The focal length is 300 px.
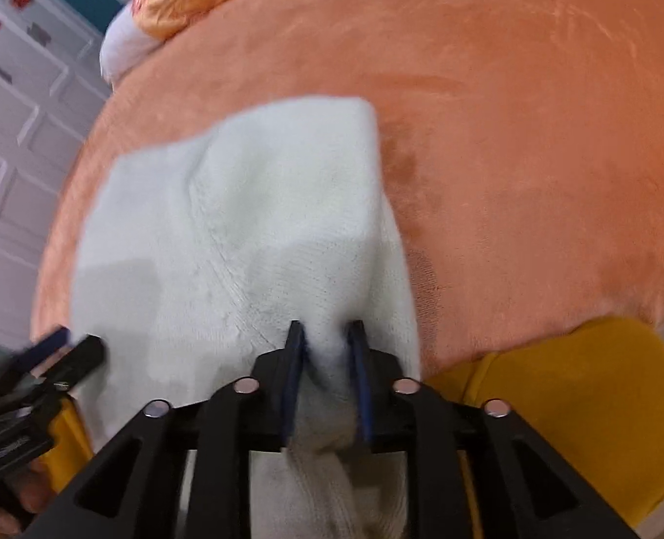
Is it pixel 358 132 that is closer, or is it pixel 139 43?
pixel 358 132

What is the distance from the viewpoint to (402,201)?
0.166 m

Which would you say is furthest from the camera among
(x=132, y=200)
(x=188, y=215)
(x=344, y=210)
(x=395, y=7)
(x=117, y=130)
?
(x=117, y=130)

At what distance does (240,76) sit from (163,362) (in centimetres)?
34.5

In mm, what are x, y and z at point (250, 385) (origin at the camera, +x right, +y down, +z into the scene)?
(-22, 31, 75)

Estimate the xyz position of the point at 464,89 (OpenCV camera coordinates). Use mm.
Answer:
(96, -127, 172)

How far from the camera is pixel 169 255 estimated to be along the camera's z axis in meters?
0.139

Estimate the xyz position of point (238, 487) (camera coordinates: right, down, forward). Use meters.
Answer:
(-0.017, 0.042, 0.044)

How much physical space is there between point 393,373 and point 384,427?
21mm

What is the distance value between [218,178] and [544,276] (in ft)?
0.545

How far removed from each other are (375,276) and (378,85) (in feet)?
0.579

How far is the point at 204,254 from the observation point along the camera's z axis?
130mm

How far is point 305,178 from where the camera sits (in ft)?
0.405

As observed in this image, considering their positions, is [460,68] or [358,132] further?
[460,68]

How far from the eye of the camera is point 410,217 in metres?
0.161

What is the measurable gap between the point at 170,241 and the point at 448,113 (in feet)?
0.616

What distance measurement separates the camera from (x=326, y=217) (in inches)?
4.52

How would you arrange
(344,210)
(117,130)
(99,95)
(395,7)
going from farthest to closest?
(99,95)
(117,130)
(395,7)
(344,210)

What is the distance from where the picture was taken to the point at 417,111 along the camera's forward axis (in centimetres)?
18.2

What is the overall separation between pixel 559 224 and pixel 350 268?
11.4 centimetres

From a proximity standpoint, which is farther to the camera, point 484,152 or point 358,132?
point 484,152

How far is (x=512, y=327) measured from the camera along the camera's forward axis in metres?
0.121

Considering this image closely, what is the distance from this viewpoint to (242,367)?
4.39 inches
